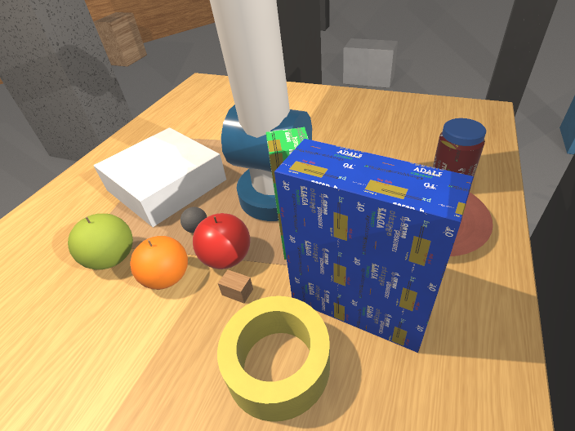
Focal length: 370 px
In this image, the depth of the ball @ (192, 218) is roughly 546 mm.
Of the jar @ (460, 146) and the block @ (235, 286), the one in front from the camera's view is the block.
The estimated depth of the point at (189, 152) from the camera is 637 mm.
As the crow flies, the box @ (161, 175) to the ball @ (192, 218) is 105 mm.
